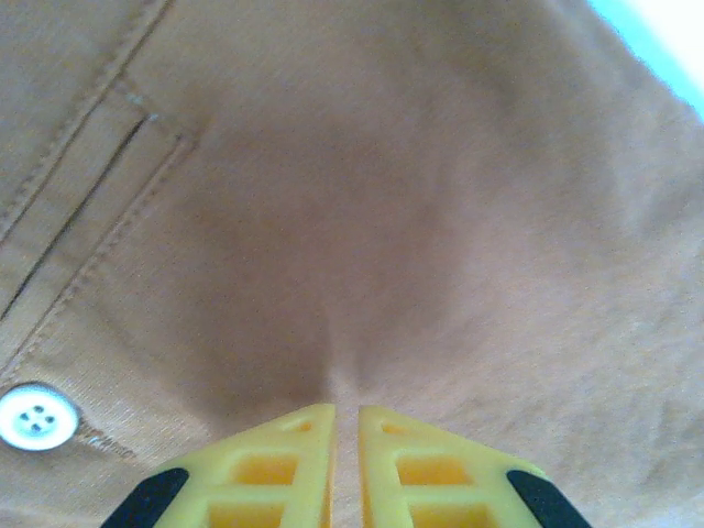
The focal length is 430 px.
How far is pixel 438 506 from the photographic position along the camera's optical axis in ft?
0.190

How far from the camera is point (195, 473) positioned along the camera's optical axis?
0.062 metres

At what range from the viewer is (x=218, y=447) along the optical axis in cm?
7.0

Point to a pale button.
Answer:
(36, 417)

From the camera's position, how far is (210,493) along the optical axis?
58 millimetres

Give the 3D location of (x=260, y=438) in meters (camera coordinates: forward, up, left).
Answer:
(0.074, -0.029, 0.014)

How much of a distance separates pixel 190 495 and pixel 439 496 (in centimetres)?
3.3

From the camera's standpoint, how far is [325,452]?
0.070m

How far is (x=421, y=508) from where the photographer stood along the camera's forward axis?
0.057 meters

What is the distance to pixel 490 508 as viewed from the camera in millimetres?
57

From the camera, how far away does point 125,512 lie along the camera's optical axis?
2.12 inches

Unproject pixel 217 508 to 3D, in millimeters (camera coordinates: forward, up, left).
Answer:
(58, -33, 17)

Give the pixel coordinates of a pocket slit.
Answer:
[70,213]
